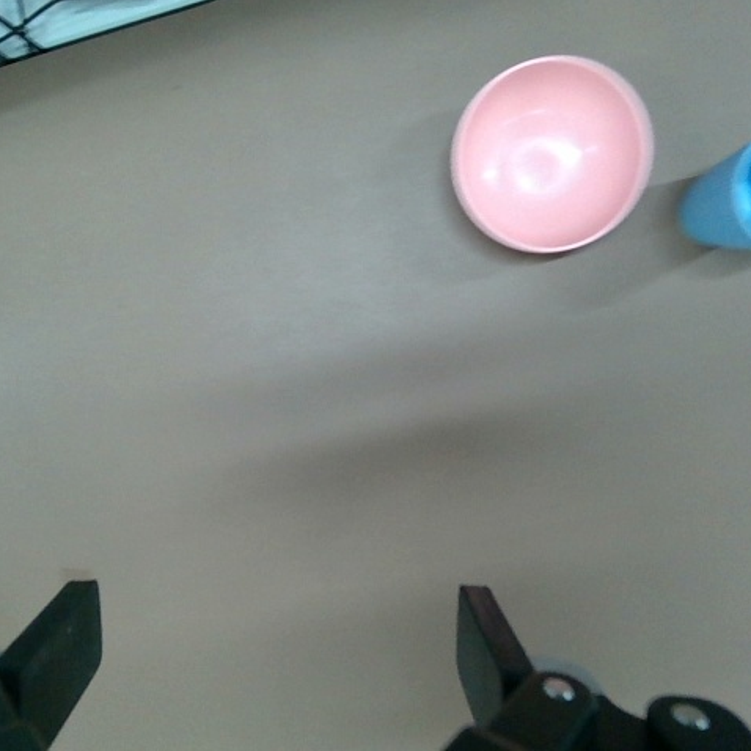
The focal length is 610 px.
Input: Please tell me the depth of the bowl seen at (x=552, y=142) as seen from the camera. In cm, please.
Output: 46.1 cm
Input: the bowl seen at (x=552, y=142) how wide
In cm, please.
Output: 13.9 cm
